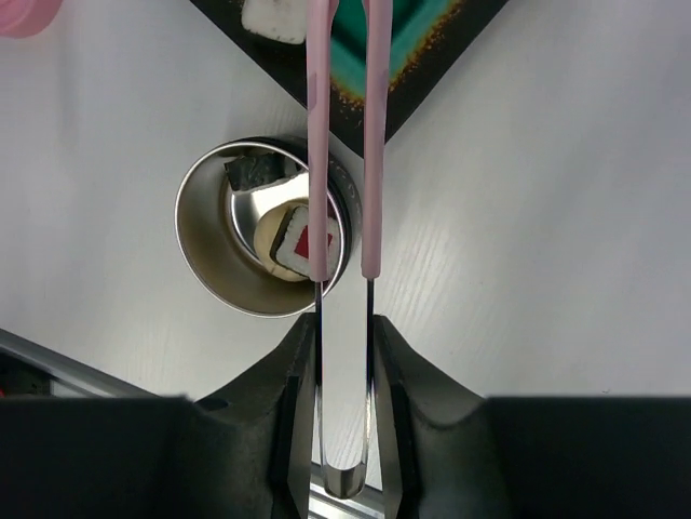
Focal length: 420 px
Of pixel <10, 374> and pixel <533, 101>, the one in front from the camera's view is pixel <533, 101>.
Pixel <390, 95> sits 10 inches from the camera.
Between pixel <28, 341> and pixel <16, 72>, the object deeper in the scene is pixel <28, 341>.
